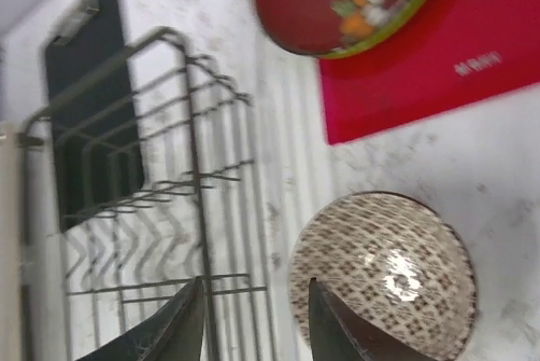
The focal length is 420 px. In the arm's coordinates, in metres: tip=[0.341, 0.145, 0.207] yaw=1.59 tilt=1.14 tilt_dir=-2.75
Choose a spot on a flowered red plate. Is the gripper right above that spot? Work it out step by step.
Flowered red plate: pixel (326, 15)
Spot straight below the gripper: (425, 290)
Error right in the picture ≈ -0.053 m
Error up in the picture ≈ 0.215 m
Picture right, in the arm's axes = (cos(yaw), sin(yaw)) = (cos(1.59), sin(1.59)) = (-0.019, 1.000)
Picture up, in the arm's axes = (-sin(yaw), cos(yaw)) = (-1.000, -0.019)
Move = error right · picture right + error up · picture up = -0.053 · (-0.019, 1.000) + 0.215 · (-1.000, -0.019) = (-0.214, -0.057) m
New position = tip + move = (0.341, 0.145) + (-0.214, -0.057) = (0.127, 0.088) m
Distance to move = √((-0.214)² + (-0.057)²) = 0.221 m
Lined up (within 0.02 m)? 0.221 ≥ 0.02, so no
